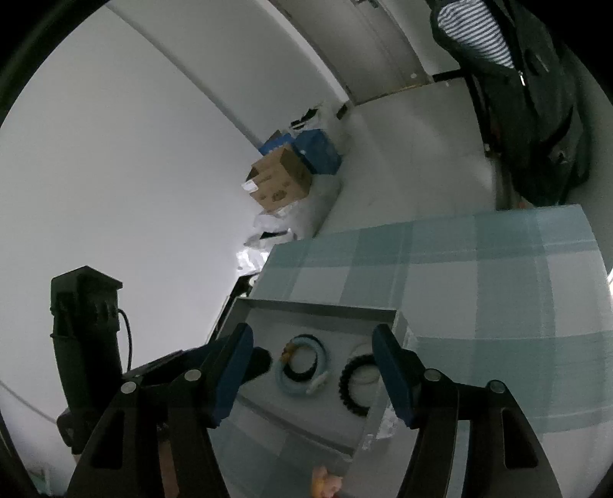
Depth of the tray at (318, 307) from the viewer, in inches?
The camera is 7.6 inches from the tray at (318, 307).
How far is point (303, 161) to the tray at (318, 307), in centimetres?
That's roughly 112.8 centimetres.
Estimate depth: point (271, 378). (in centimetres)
About 23.4 centimetres from the camera.
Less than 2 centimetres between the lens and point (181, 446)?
no
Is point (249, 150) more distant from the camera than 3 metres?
no
